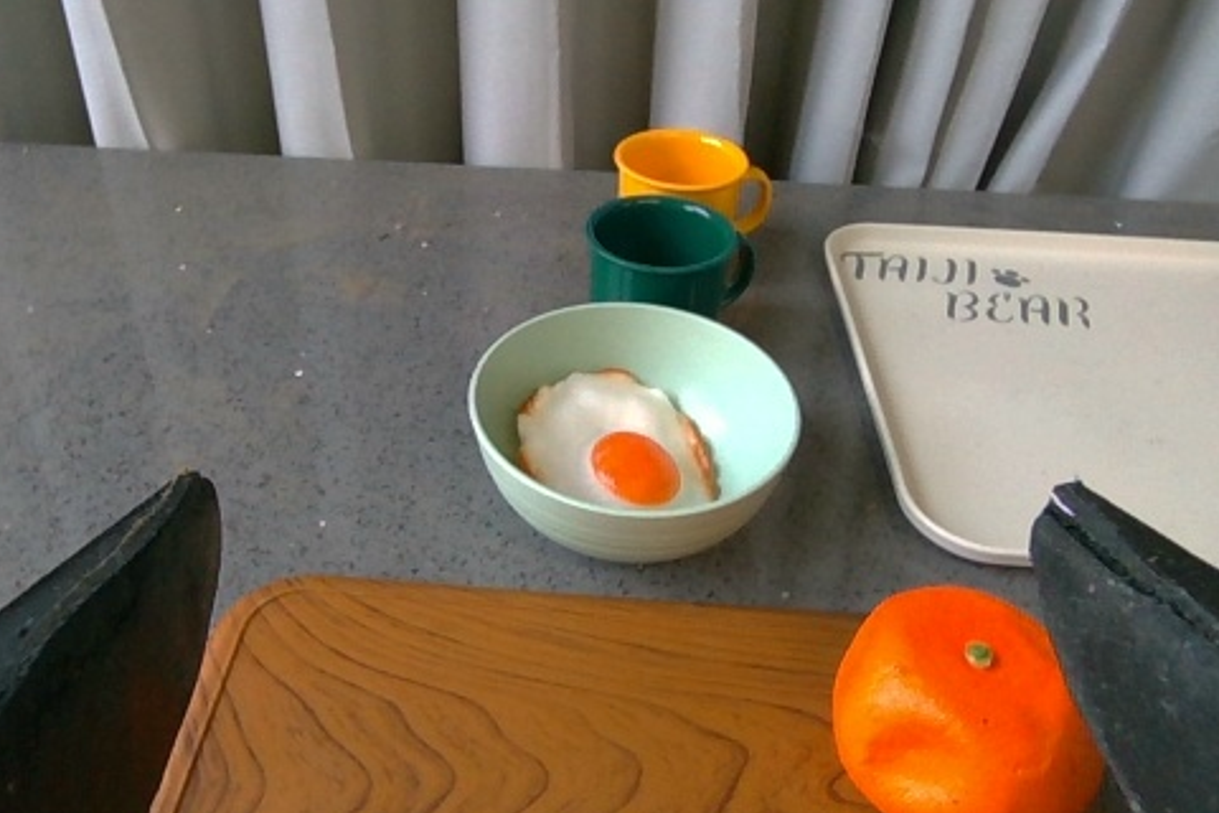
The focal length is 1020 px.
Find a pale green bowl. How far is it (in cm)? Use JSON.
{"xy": [722, 382], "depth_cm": 44.0}
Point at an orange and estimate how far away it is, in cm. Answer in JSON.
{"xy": [961, 732], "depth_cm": 27.0}
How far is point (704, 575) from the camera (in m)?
0.394
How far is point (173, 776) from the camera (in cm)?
30.8
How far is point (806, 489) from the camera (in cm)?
43.5
